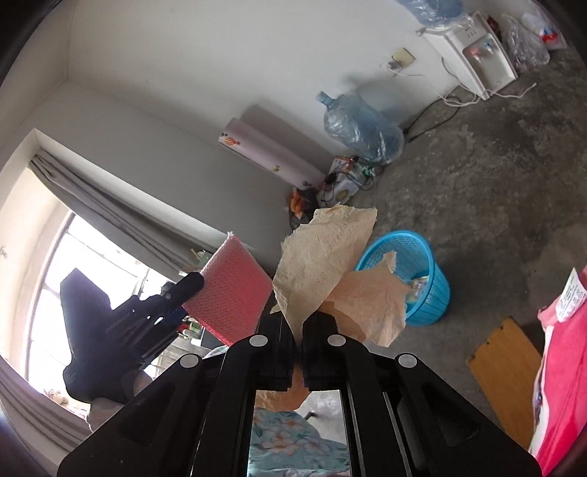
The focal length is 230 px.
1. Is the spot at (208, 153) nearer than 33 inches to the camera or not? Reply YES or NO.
NO
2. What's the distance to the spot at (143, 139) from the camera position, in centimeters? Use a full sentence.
In camera coordinates, the spot at (143, 139) has a depth of 113.9 centimeters.
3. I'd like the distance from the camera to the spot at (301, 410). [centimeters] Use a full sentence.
Relative to the camera, the spot at (301, 410) sits at a depth of 77.3 centimeters.
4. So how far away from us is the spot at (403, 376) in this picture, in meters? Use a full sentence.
From the viewpoint of this photo, the spot at (403, 376) is 0.060 meters away.
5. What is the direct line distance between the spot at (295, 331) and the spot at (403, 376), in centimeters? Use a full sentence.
The straight-line distance between the spot at (295, 331) and the spot at (403, 376) is 4.9 centimeters.
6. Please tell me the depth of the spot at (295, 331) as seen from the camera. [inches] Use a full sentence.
The spot at (295, 331) appears at a camera distance of 3.6 inches.
